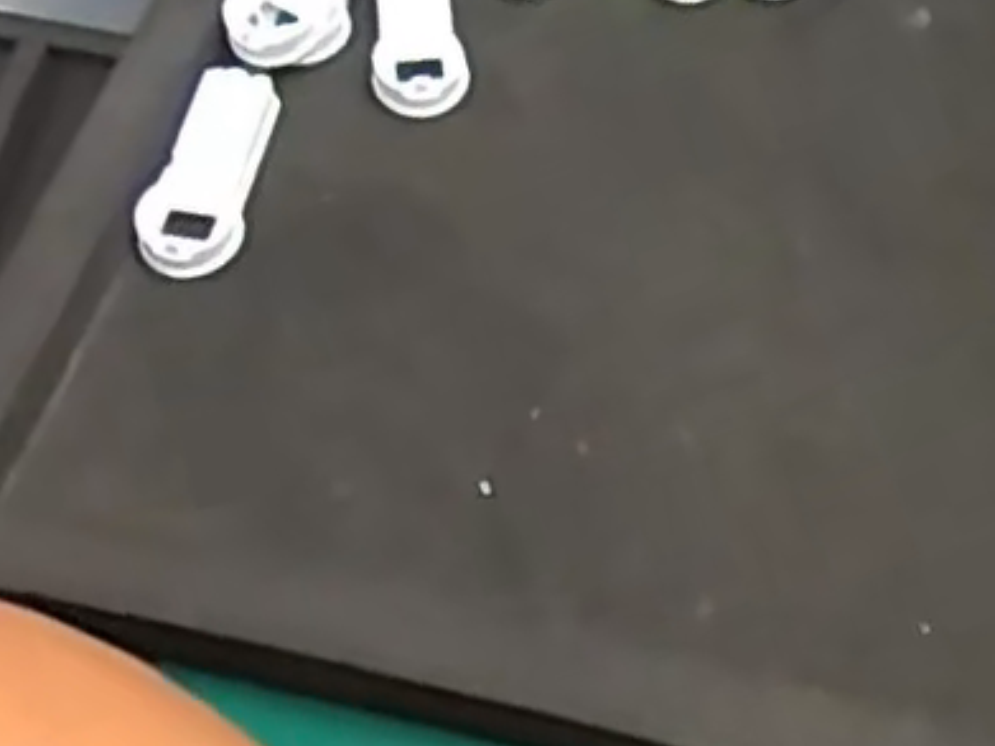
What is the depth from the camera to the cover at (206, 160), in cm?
39.6
